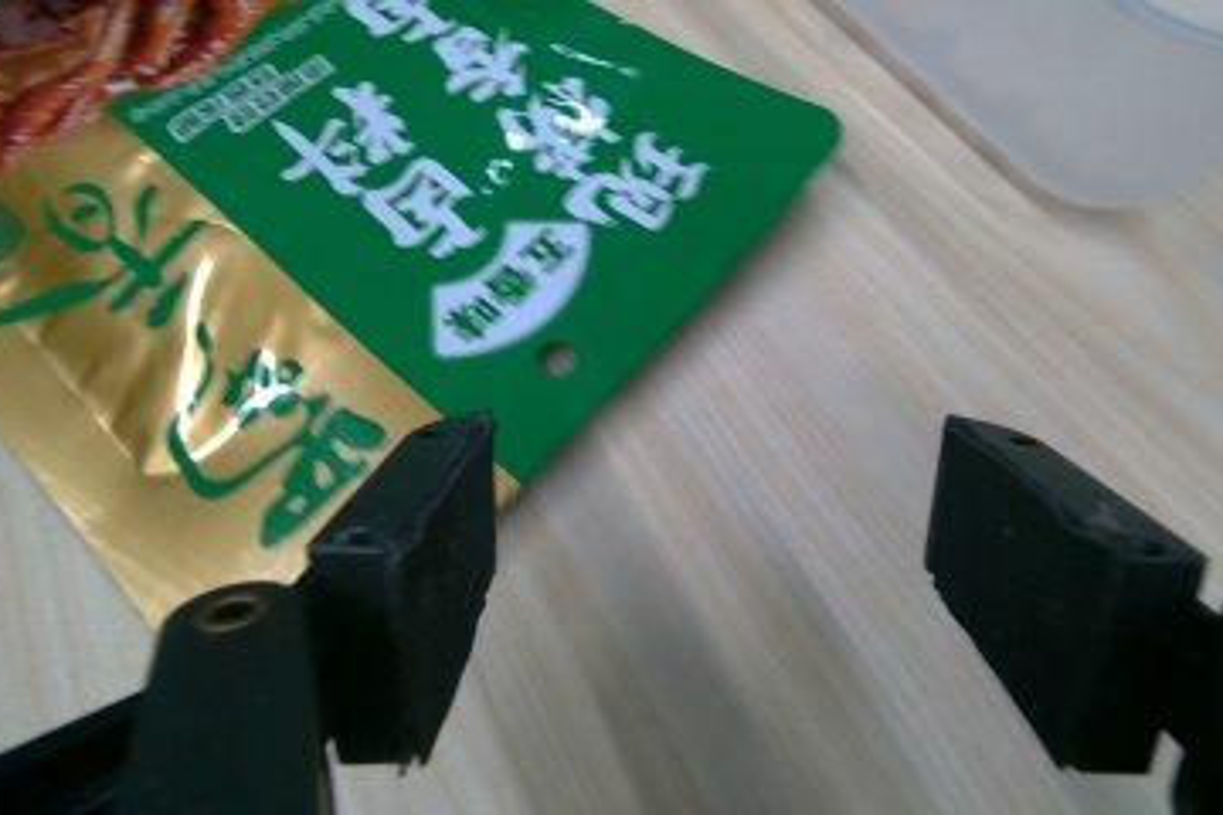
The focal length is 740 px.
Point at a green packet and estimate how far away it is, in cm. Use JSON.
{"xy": [358, 239], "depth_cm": 15.3}
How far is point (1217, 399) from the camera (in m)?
0.147
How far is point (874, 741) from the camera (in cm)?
12.2
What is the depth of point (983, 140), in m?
0.172
